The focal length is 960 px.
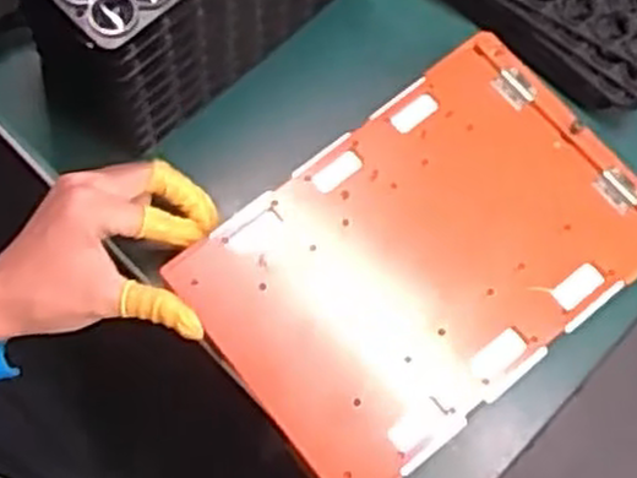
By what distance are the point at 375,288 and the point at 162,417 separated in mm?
260

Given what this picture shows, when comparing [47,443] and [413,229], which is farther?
[47,443]

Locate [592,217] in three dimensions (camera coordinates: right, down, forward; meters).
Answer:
(0.155, -0.013, 0.550)

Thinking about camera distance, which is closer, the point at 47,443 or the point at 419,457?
the point at 419,457

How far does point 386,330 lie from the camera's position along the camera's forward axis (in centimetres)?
52.4

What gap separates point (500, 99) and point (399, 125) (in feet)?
0.204

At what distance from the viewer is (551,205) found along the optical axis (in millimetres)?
551

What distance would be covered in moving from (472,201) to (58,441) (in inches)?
13.97

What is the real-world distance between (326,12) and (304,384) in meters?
0.253

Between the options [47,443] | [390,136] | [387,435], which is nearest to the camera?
[387,435]

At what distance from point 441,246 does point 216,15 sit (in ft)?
0.593

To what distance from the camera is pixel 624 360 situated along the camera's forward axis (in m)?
0.559

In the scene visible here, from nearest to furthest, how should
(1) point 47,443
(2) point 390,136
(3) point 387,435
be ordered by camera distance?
(3) point 387,435 < (2) point 390,136 < (1) point 47,443

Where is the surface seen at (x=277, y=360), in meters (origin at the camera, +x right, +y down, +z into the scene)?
(-0.022, 0.065, 0.519)

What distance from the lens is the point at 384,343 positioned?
1.712 feet

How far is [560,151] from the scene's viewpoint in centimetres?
56.2

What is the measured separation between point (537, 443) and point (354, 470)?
11.4 cm

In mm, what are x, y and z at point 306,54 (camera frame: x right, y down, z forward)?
(-8, -121, 622)

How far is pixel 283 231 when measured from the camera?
0.539m

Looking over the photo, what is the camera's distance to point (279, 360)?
1.702 ft

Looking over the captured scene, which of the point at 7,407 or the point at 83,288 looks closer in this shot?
the point at 83,288

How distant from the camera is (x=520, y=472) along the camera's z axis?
1.795 feet

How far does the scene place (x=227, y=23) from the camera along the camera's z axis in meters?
0.545
